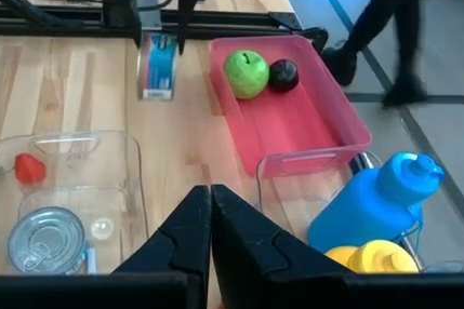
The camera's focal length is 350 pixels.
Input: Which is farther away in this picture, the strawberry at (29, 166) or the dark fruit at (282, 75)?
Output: The dark fruit.
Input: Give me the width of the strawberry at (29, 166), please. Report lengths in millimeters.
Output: 39 mm.
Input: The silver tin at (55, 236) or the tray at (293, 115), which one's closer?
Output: The silver tin.
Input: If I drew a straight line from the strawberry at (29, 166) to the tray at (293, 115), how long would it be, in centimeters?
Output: 43.1 cm.
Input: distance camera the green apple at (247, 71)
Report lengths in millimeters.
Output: 571 mm.
